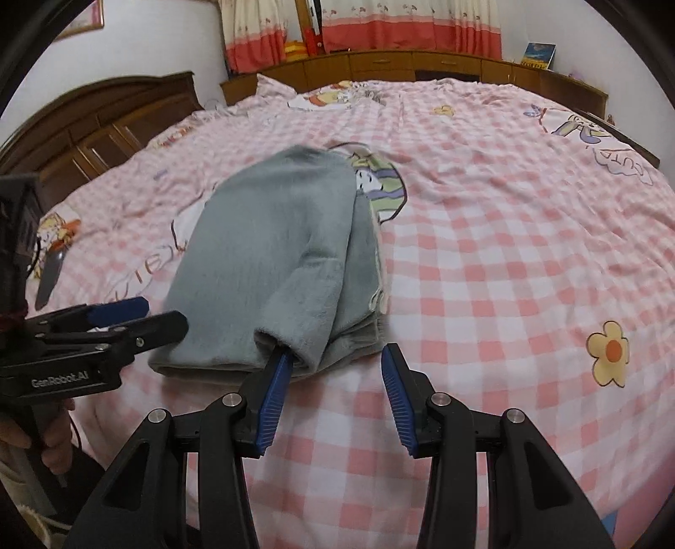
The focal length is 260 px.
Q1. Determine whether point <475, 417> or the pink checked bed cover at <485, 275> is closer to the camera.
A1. point <475, 417>

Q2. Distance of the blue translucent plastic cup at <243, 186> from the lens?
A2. I can't answer that: there isn't a blue translucent plastic cup in the photo.

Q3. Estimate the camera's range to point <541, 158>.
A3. ~28.4 centimeters

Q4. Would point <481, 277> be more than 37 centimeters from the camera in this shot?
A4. no

